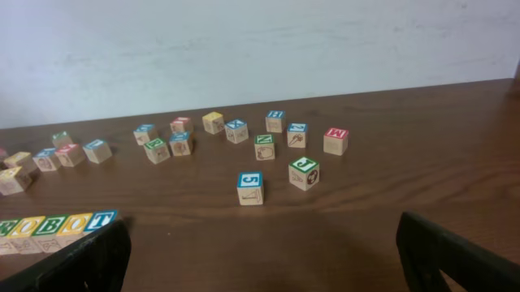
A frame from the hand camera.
**gripper pushed 300 millimetres where it points... still short of the yellow block near (x=29, y=223)? Reply YES or NO.**
NO

**gripper has to go right for the yellow block near (x=29, y=223)? Reply YES or NO.**
NO

